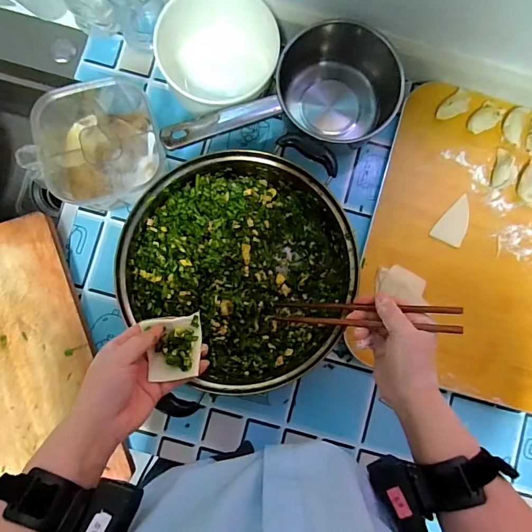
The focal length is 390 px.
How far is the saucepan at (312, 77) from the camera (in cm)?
48.6
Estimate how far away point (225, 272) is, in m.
0.444
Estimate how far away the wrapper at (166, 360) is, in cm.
39.9
